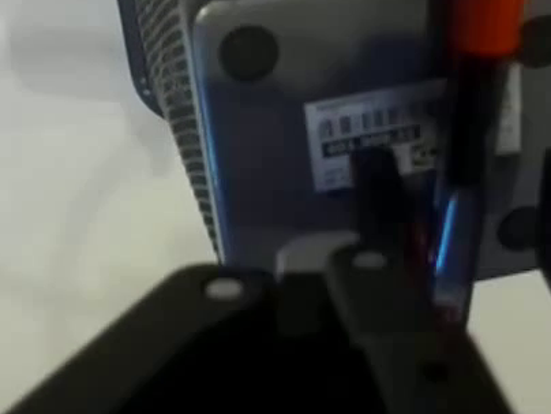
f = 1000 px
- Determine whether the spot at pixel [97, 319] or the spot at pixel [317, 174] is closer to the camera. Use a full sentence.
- Comparing how far the spot at pixel [97, 319] and the spot at pixel [317, 174] are from the camera, the nearer is the spot at pixel [317, 174].
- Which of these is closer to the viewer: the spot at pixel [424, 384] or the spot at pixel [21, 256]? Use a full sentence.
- Comparing the spot at pixel [424, 384] with the spot at pixel [21, 256], the nearer to the camera is the spot at pixel [424, 384].
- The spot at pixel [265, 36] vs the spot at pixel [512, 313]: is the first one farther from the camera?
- no
